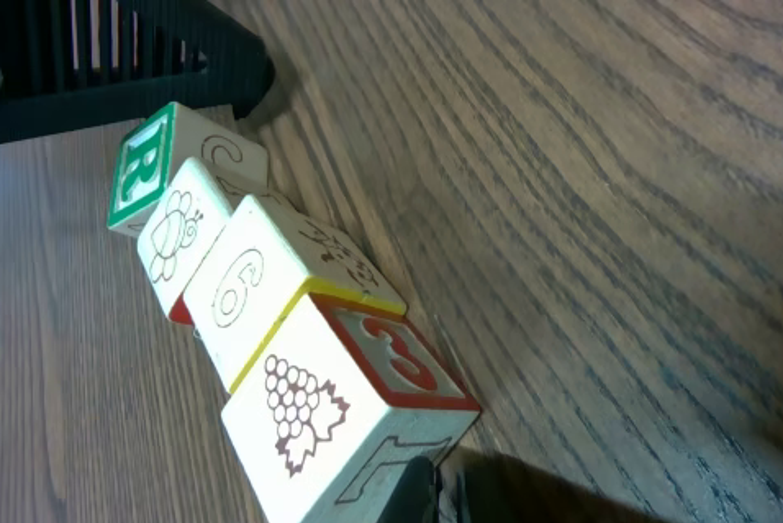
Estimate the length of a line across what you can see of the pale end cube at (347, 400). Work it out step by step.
Physical span: about 4.2 cm
Endpoints: (254, 490), (417, 335)
Span in pixels = sqrt((417 - 254)^2 + (490 - 335)^2) = 225 px
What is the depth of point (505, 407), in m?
0.10
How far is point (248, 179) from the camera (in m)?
0.15
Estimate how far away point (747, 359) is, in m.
0.08
